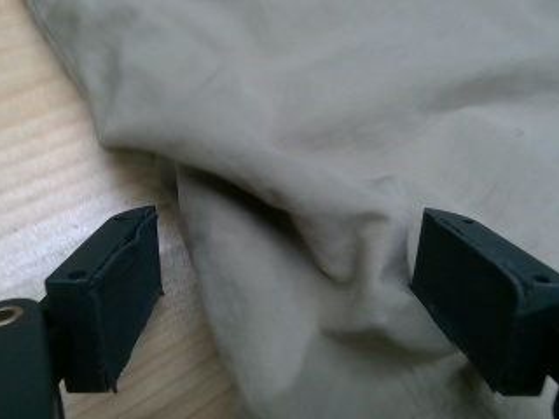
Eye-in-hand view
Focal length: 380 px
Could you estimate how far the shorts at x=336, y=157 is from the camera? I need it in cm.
11.3 cm

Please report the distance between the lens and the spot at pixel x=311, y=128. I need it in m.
0.110 m

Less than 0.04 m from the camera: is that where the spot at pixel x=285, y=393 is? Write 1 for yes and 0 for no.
0

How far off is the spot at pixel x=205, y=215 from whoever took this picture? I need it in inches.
3.6 in

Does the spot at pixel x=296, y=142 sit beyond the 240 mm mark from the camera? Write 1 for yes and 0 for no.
0

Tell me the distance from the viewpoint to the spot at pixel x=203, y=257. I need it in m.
0.090 m

